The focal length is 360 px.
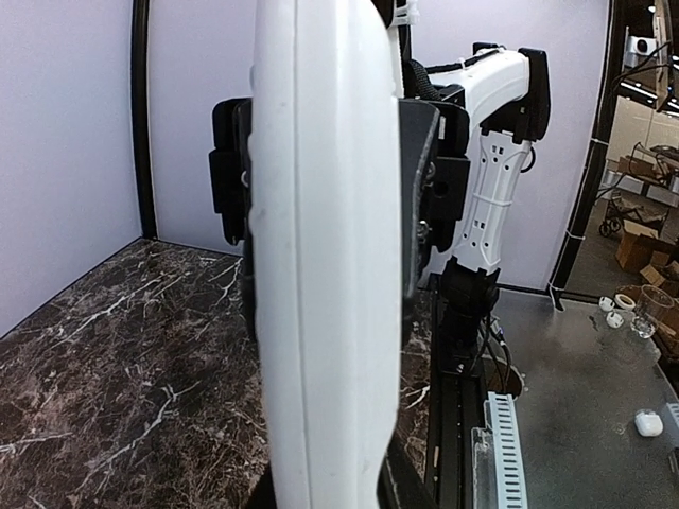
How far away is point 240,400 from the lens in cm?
44.1

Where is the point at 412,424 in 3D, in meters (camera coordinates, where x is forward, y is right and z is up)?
(0.422, 0.104, -0.215)

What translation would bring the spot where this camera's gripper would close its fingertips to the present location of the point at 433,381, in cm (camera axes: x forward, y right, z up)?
(40.4, 14.8, -12.9)

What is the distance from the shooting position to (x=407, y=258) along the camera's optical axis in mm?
73

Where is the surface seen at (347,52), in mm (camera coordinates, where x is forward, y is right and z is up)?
(50, 3, 31)

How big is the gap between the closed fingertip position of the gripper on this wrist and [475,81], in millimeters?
319

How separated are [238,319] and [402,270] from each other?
1.838ft

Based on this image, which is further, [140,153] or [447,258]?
[140,153]

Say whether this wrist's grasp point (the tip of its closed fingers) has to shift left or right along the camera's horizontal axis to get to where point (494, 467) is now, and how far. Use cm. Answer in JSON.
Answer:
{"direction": "right", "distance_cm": 19.5}

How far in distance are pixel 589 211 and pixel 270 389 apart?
786 millimetres

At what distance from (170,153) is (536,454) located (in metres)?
0.950

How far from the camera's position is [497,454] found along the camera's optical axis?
14.70 inches

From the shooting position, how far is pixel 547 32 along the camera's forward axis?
50.5 cm

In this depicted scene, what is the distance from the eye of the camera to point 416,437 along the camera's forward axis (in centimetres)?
40.4

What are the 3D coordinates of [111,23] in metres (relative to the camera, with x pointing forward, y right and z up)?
(0.599, -0.492, 0.522)

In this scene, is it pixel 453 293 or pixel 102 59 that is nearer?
pixel 453 293

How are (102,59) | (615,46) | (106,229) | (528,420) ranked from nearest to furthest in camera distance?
(528,420) → (615,46) → (102,59) → (106,229)

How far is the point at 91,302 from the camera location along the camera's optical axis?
58.4cm

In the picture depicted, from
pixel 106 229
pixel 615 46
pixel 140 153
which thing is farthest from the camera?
pixel 140 153

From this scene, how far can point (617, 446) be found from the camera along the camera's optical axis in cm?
35.3

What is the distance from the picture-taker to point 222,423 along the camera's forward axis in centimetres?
40.3

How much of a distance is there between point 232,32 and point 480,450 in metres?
0.859

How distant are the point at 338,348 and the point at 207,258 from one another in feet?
2.533

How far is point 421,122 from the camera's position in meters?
0.110

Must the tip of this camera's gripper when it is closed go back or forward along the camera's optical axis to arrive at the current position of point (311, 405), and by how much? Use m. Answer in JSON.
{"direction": "back", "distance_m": 0.041}

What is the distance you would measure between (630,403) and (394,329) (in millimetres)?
643
